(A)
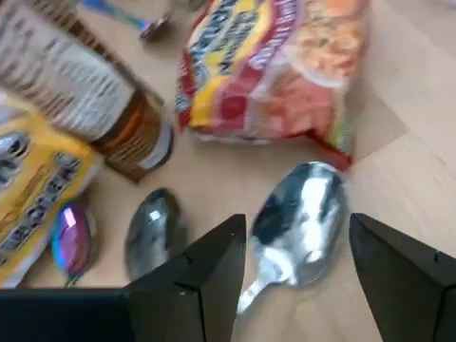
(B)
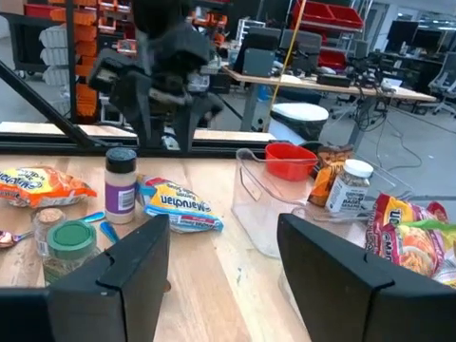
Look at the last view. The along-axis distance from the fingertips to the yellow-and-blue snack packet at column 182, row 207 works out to 306 millimeters.
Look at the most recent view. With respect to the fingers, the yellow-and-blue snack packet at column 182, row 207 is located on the left.
